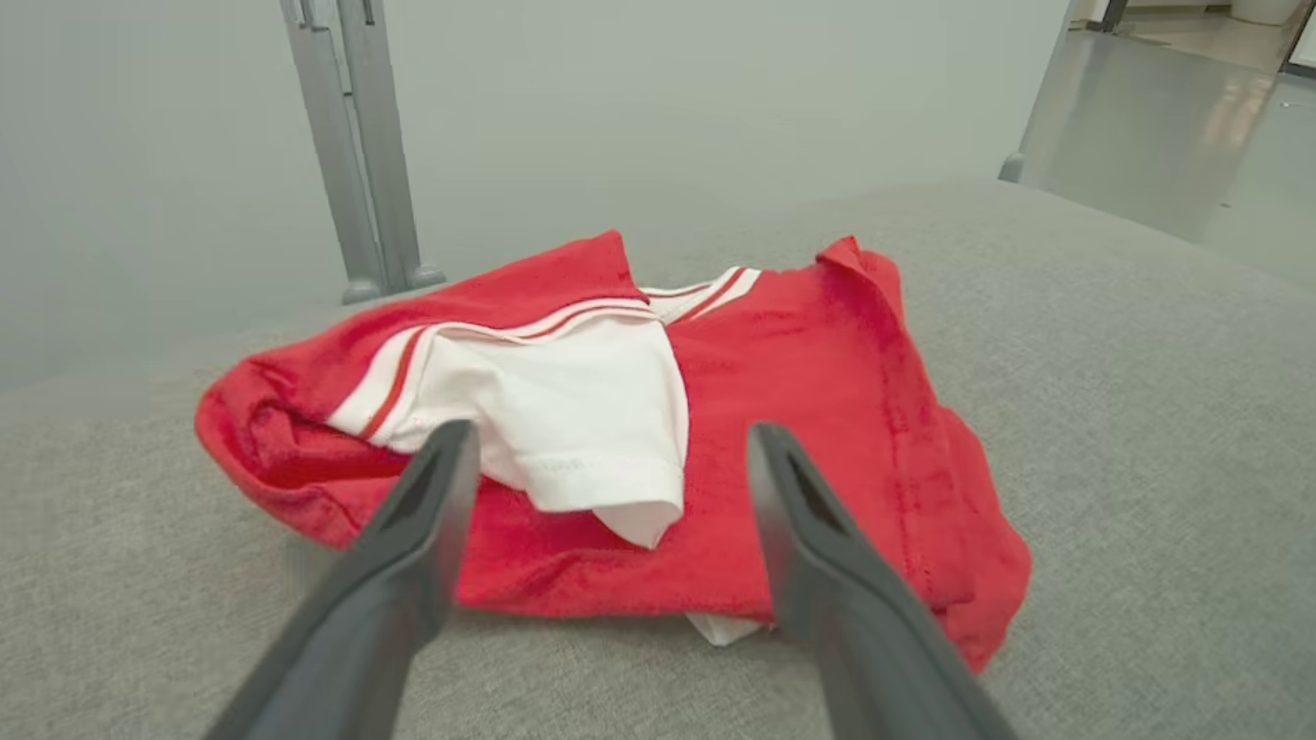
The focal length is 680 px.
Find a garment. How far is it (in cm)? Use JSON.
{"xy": [613, 379], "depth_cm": 22.9}
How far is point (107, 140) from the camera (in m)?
0.521
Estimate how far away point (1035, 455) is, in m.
0.278
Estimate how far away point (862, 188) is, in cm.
93.8
